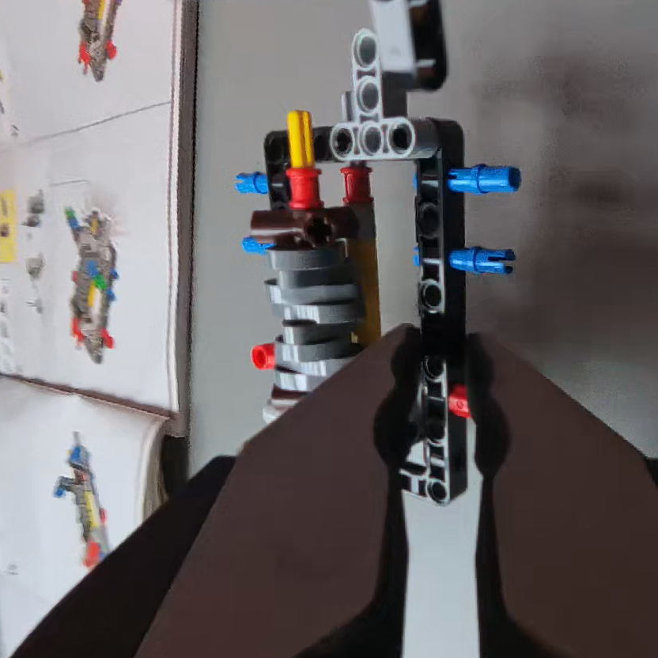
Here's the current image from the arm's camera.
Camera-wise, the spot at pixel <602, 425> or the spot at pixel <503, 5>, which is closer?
the spot at pixel <602, 425>

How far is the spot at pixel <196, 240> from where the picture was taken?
around 28.8 centimeters

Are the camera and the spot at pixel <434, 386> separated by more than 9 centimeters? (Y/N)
Y

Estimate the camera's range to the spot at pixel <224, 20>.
around 27.6 centimeters

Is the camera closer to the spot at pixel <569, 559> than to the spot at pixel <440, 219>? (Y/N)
Y

